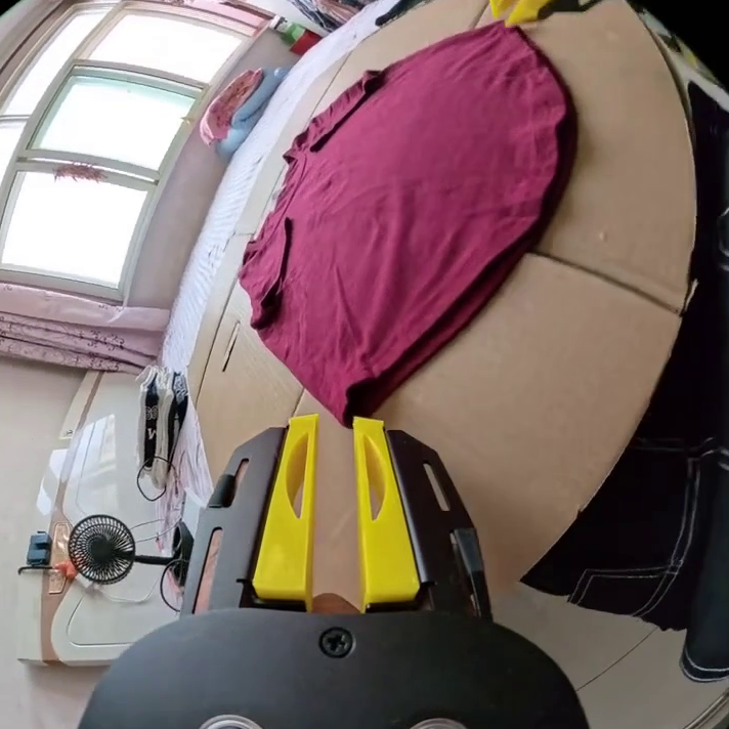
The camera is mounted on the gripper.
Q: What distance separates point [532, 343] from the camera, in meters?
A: Looks like 0.200 meters.
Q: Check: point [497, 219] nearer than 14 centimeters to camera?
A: No.
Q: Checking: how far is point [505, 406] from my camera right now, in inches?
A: About 8.1 inches.
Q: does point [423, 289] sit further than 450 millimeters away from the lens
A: No.
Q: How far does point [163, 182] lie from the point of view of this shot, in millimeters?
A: It's about 2070 millimeters away.
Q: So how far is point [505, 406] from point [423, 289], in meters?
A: My estimate is 0.132 meters.
